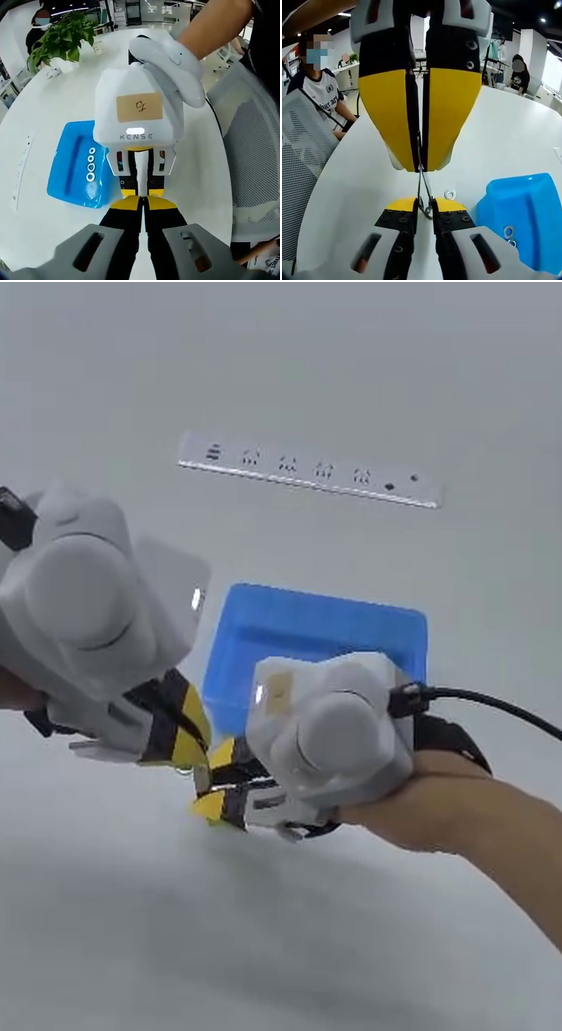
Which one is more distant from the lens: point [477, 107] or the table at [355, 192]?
point [477, 107]

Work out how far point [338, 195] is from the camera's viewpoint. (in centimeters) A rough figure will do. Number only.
14

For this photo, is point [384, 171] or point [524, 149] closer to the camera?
point [384, 171]

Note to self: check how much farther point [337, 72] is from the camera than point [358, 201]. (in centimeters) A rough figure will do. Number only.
167

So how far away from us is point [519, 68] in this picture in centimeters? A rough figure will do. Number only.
118

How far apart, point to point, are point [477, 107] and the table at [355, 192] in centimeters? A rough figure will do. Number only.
37

